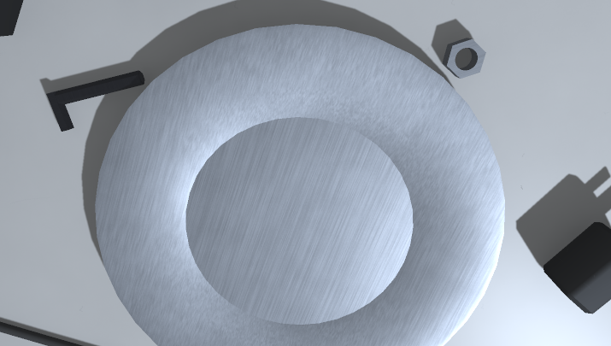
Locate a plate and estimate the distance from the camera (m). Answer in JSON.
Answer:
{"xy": [300, 205], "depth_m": 0.309}

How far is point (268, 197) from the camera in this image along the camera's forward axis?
0.307 meters

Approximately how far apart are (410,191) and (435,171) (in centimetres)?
2.1

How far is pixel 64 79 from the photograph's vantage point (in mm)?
286

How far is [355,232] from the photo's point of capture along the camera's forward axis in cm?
31.5

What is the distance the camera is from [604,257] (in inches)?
11.46

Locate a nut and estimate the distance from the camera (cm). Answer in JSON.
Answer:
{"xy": [472, 64], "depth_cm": 27.9}

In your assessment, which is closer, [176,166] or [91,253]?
[176,166]

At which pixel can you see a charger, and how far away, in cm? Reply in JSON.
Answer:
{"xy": [600, 263], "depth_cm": 29.1}

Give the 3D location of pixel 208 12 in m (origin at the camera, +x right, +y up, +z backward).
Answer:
(-0.055, 0.091, -0.274)

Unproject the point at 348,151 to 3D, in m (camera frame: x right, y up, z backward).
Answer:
(0.026, 0.013, -0.298)

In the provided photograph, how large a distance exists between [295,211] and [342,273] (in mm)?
54

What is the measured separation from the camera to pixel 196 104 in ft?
0.919

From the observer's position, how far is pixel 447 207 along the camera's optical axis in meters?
0.303

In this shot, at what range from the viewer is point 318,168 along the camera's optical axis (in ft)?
0.988

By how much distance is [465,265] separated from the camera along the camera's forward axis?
314 mm

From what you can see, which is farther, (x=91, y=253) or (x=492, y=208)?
(x=91, y=253)

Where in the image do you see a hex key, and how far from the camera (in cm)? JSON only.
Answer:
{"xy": [89, 92], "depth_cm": 28.1}

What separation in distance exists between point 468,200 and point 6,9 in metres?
0.283

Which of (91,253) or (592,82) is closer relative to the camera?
(592,82)

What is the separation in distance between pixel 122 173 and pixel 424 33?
19.4 centimetres
